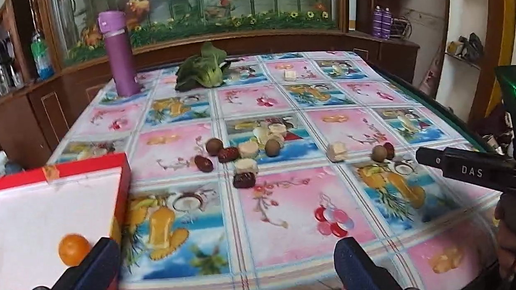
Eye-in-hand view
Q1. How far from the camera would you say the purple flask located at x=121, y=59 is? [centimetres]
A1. 53.0

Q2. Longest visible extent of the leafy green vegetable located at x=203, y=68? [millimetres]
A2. 140

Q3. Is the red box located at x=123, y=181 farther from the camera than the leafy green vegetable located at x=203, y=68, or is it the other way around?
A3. leafy green vegetable

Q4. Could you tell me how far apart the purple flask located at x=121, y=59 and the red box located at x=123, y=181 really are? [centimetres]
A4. 39.7

